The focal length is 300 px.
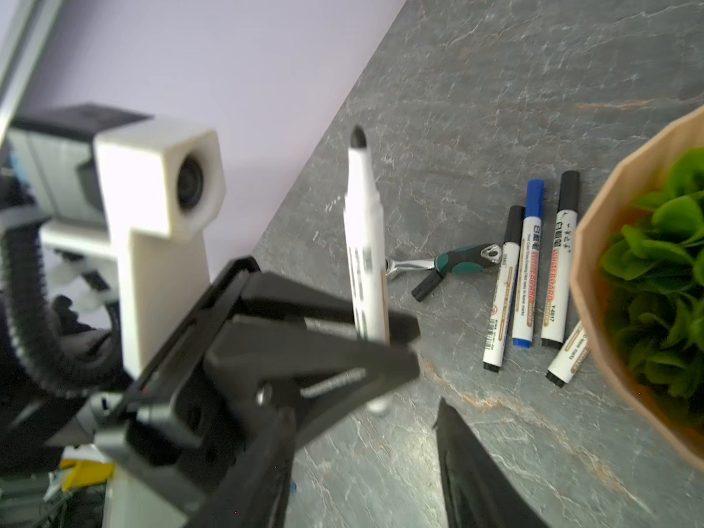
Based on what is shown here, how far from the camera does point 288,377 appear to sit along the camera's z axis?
0.13 metres

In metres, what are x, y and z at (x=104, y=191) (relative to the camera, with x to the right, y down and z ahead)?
(-0.071, -0.020, 0.088)

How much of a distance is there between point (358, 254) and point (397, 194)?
1.002 feet

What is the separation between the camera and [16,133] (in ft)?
0.28

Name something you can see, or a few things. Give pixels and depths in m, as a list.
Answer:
- blue cap (534, 194): 0.253 m
- green-handled ratchet wrench (458, 258): 0.281 m

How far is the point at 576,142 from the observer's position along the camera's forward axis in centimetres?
25.2

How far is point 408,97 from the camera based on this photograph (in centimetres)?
43.3

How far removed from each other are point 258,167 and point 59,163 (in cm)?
53.3

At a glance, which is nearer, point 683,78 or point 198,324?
point 198,324

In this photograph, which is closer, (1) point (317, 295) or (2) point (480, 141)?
(1) point (317, 295)

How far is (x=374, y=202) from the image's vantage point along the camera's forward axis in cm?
9.4

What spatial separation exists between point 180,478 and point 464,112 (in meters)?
0.39

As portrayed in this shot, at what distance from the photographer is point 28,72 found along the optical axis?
1.291 ft

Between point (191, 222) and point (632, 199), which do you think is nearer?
point (191, 222)

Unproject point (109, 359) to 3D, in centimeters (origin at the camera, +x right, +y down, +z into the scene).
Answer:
(-9.7, 3.6, 12.5)

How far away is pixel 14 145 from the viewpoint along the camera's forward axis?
8.7 centimetres

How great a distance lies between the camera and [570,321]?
0.721ft

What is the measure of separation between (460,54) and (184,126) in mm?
411
